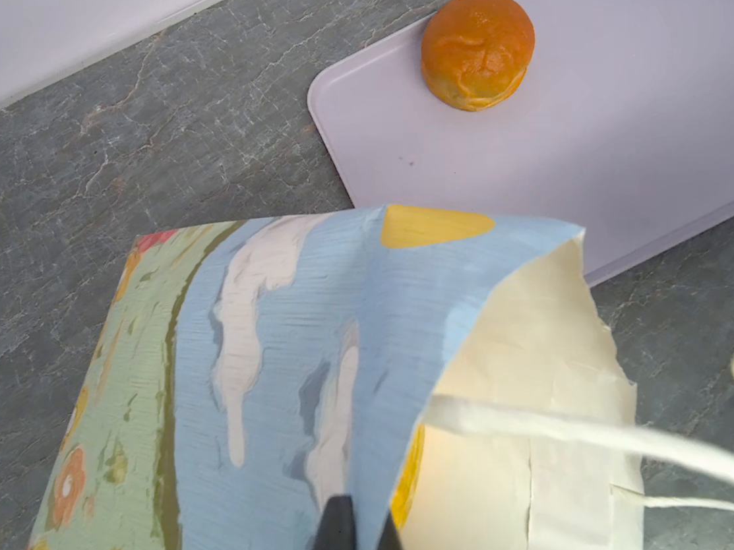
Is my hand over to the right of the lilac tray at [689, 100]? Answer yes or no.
No
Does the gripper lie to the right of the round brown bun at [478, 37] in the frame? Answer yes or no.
No
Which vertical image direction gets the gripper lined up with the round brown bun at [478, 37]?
Up
